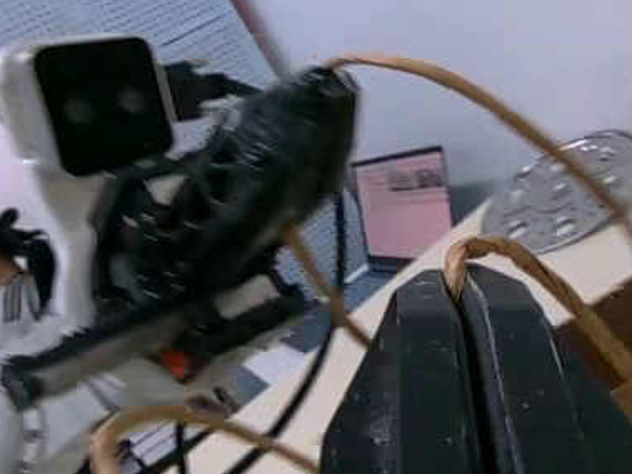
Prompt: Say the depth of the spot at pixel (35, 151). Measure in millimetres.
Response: approximately 199 mm

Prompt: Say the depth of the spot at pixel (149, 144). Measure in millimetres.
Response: approximately 205 mm

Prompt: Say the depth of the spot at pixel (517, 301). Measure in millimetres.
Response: approximately 81 mm

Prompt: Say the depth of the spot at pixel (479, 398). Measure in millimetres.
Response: approximately 69 mm

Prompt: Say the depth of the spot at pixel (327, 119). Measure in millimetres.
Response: approximately 159 mm

